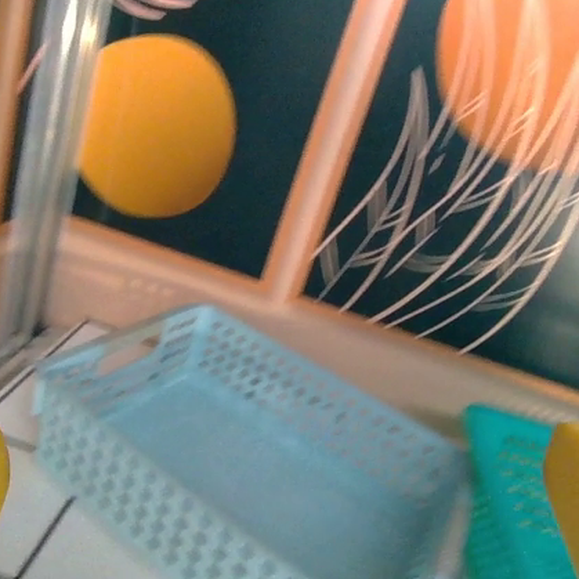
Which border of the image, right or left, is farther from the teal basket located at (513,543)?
left
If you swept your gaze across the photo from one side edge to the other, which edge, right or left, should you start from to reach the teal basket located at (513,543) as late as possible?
left
